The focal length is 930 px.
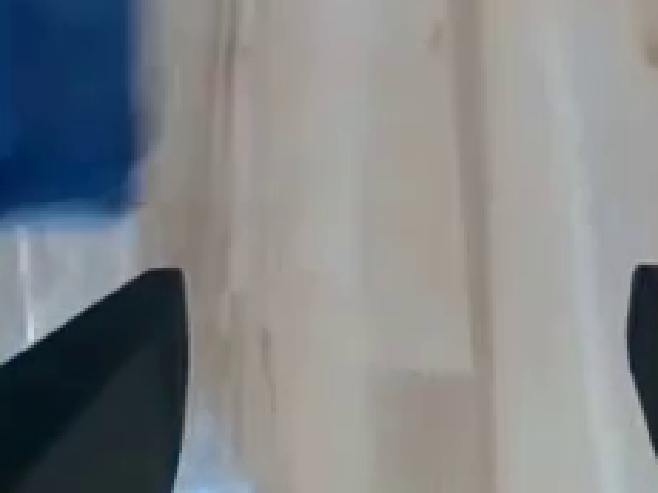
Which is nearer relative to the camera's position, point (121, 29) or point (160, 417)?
point (160, 417)

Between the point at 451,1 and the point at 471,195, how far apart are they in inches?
3.67

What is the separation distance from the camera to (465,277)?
371 mm

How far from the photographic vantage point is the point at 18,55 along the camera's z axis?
0.479 feet

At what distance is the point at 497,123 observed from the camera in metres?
0.393

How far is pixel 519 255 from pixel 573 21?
11.6 cm

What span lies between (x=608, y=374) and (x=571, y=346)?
1.7 centimetres

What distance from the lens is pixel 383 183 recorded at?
0.380 m

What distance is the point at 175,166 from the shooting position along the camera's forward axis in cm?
37.4

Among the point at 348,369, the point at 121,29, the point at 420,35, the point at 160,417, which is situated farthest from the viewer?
the point at 420,35

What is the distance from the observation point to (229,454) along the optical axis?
1.113 ft

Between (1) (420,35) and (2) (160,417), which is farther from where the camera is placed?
(1) (420,35)

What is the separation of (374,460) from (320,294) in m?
0.065

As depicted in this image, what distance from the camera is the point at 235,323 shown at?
0.356 m

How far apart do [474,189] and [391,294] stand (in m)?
0.058

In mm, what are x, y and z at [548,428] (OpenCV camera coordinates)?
(82, 68, 355)

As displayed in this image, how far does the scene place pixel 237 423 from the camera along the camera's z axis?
1.126 feet

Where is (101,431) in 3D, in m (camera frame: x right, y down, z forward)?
(-0.018, 0.015, 0.076)

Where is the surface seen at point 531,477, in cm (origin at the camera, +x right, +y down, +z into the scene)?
(7.4, 8.4, 34.8)

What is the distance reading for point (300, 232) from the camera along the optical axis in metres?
0.370

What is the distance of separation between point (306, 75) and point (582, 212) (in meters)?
0.129

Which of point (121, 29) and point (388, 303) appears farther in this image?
point (388, 303)

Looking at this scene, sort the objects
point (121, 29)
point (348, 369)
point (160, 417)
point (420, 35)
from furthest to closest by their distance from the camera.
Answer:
1. point (420, 35)
2. point (348, 369)
3. point (121, 29)
4. point (160, 417)
